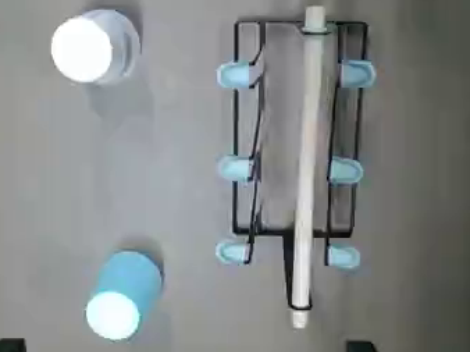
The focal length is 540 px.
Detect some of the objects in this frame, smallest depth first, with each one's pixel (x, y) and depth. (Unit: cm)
white wooden stick: [314, 24], 37.6 cm
white bottle: [96, 46], 48.6 cm
black wire rack: [249, 227], 60.6 cm

